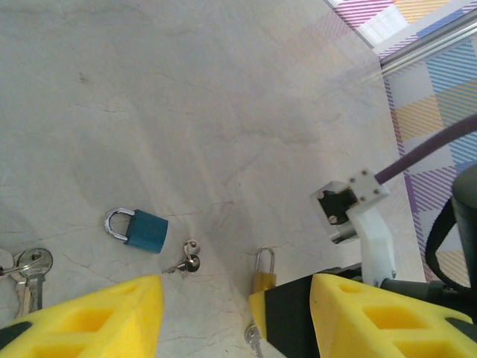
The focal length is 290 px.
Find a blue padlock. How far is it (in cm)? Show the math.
Pixel: (146, 231)
Endpoints: (105, 219), (165, 237)
Apparent size = sqrt((165 - 105)^2 + (237 - 219)^2) = 63 px
Physical size: about 4.1 cm
Depth = focal length * physical size / apparent size = 290 * 4.1 / 63 = 18.9 cm
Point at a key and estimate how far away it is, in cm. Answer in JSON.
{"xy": [35, 274], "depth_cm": 15.8}
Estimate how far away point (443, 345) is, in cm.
5.6
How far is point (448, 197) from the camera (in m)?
0.613
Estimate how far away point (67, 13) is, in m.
0.207
